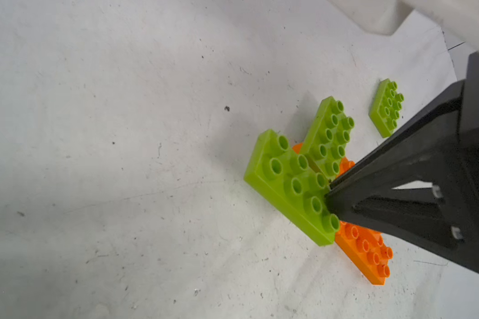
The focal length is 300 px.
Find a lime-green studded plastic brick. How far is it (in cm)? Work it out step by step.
Pixel: (279, 174)
Opposite edges: (254, 149), (339, 225)
Size in pixels = √((339 − 254)² + (225 − 149)²) = 114 px
Actual size ≈ 6.3 cm
Depth = focal length × actual size ÷ size in pixels = 300 × 6.3 ÷ 114 = 16.6 cm
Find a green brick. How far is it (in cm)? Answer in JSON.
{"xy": [384, 114], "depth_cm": 31.4}
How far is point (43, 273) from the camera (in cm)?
11.6
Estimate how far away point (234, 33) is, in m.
0.212
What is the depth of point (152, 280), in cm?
14.1
